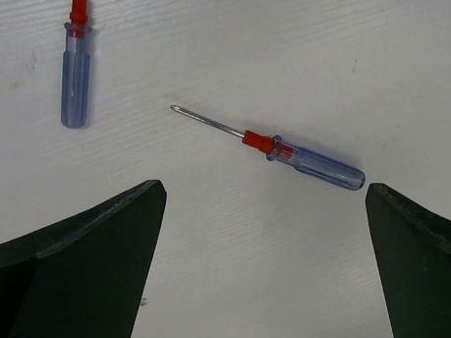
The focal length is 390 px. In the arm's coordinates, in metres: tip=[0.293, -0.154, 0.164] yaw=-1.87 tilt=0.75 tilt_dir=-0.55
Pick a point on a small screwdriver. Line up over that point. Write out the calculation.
Small screwdriver: pixel (77, 59)
Spot straight below the gripper: (228, 137)
Gap right in the picture ≈ -0.099 m
Gap up in the picture ≈ 0.055 m
Picture right, in the arm's axes = (cos(yaw), sin(yaw)) = (cos(-1.87), sin(-1.87)) = (-0.295, -0.956)
Picture up, in the arm's axes = (-sin(yaw), cos(yaw)) = (0.956, -0.295)
Move = gap right × picture right + gap up × picture up = -0.099 × (-0.295, -0.956) + 0.055 × (0.956, -0.295) = (0.082, 0.078) m
New position = tip + move = (0.293, -0.154) + (0.082, 0.078) = (0.375, -0.076) m
Distance to move = √(0.082² + 0.078²) = 0.113 m
Lined up before moving (within 0.02 m)? 0.113 ≥ 0.02, so no
